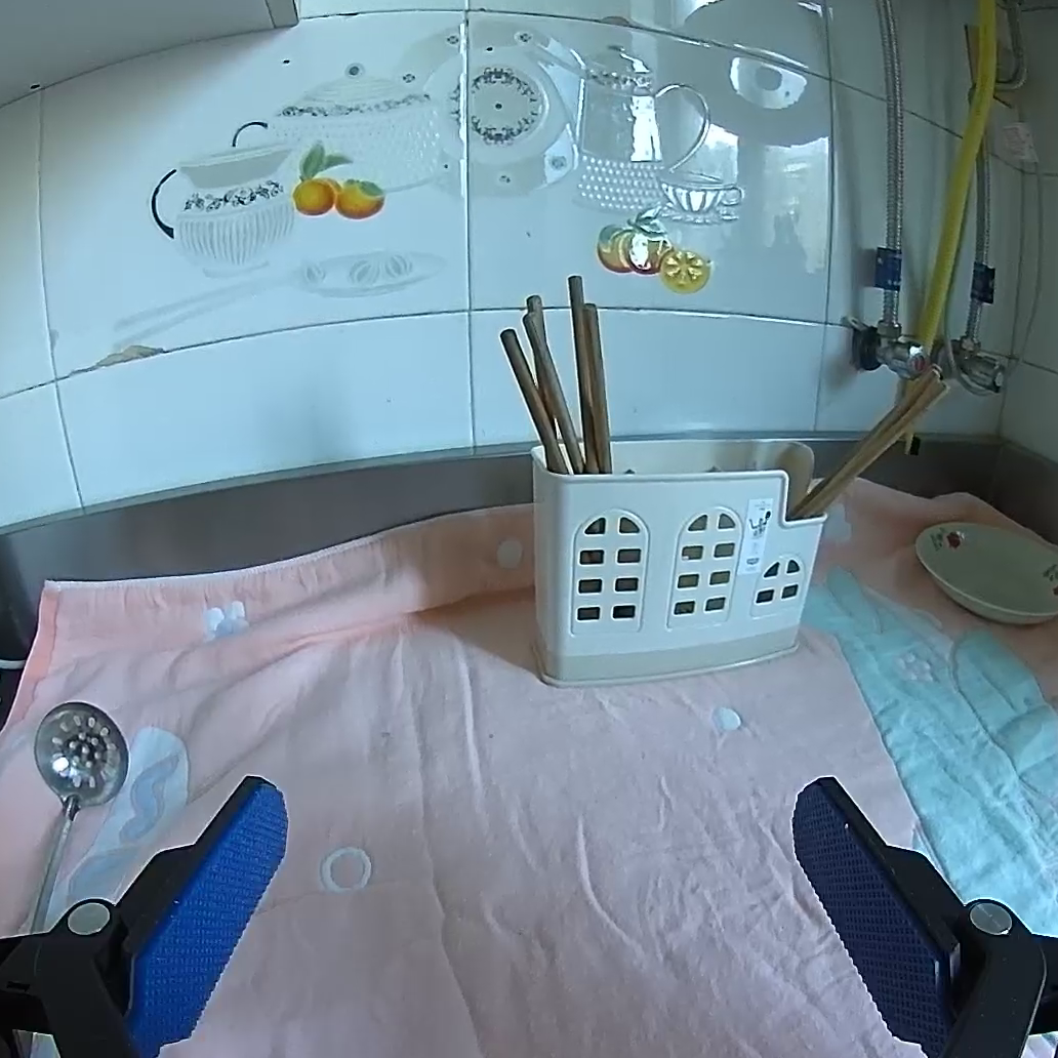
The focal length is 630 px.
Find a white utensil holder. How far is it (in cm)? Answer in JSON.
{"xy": [673, 565], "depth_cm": 37.5}
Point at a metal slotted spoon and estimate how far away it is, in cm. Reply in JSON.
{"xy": [80, 749], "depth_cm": 29.5}
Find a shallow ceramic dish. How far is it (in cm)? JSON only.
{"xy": [997, 574], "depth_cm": 51.9}
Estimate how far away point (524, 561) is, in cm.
49.9
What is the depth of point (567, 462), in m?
0.34
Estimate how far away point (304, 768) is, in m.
0.34
